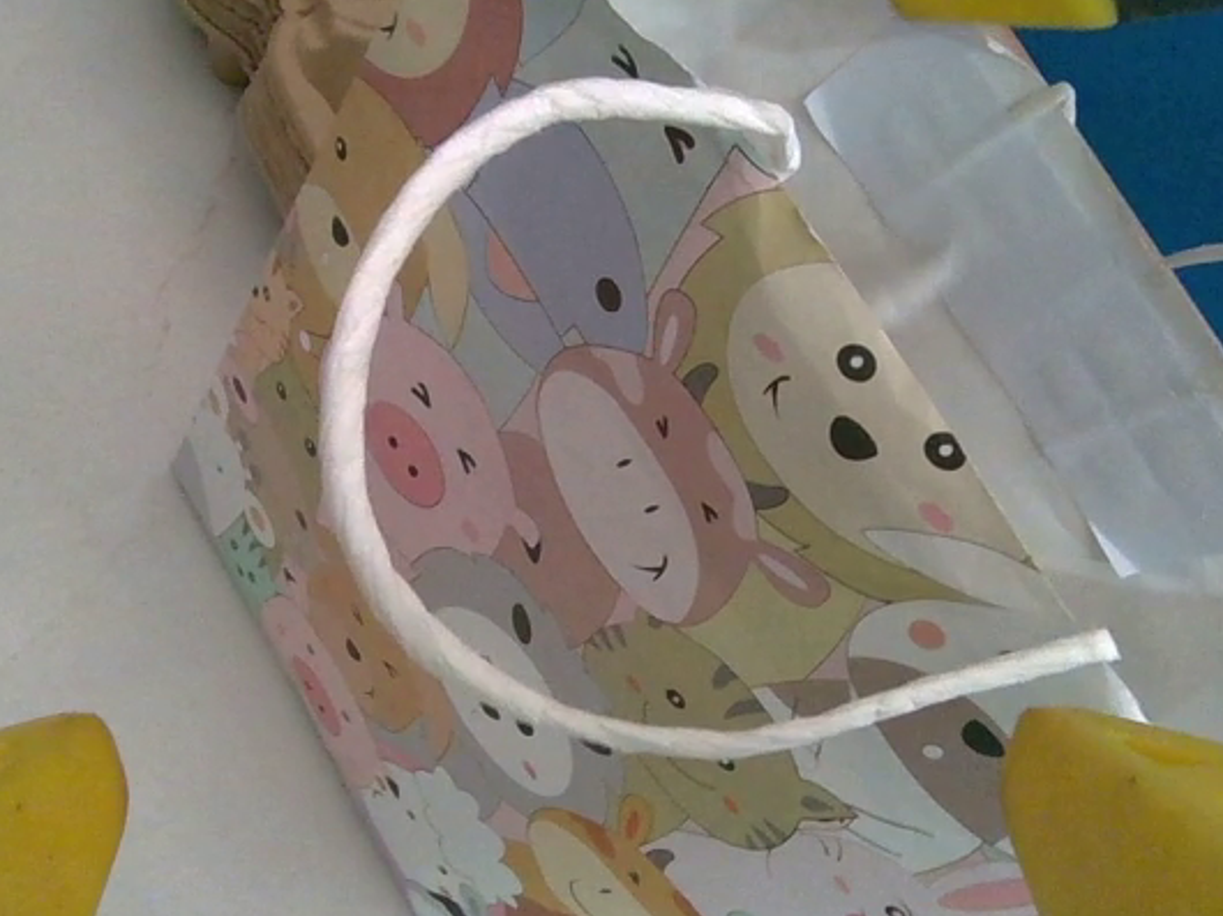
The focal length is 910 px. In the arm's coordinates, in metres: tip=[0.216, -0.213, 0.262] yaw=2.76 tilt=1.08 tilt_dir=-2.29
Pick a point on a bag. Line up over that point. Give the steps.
Bag: at (674, 504)
Going straight down, the gripper lands at: (133, 888)
Gap right in the image: about 0.041 m
Gap up in the image: about 0.050 m
Image right, in the arm's axes = (cos(yaw), sin(yaw)) = (cos(2.76), sin(2.76)) = (-0.928, 0.372)
Image up, in the arm's axes = (-sin(yaw), cos(yaw)) = (-0.372, -0.928)
Move = gap right * image right + gap up * image up = 0.041 * (-0.928, 0.372) + 0.050 * (-0.372, -0.928) = (-0.057, -0.031) m
Target = tip + move = (0.216, -0.213) + (-0.057, -0.031) = (0.159, -0.244) m
Length of the move = sqrt((-0.057)^2 + (-0.031)^2) = 0.065 m
Lined up already (within 0.02 m)? 0.065 >= 0.02, so no
